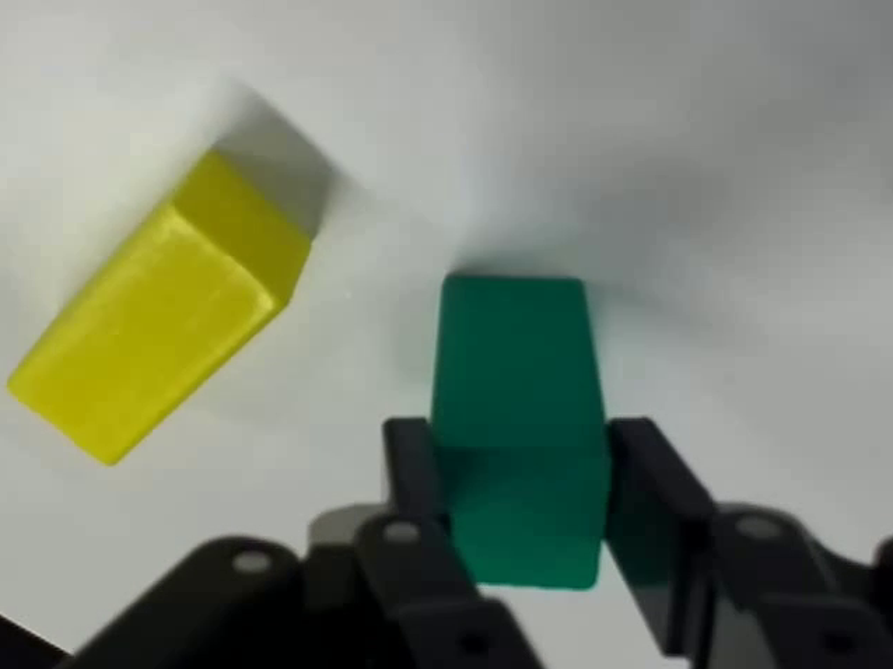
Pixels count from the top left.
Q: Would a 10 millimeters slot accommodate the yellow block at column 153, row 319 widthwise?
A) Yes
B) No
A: B
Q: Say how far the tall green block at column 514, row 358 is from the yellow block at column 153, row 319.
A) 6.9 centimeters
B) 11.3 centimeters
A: A
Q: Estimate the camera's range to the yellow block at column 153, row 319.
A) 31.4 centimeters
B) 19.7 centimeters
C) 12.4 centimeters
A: B
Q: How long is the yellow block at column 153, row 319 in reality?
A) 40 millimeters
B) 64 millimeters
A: B
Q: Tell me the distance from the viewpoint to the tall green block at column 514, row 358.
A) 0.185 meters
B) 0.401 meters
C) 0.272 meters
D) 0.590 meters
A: A
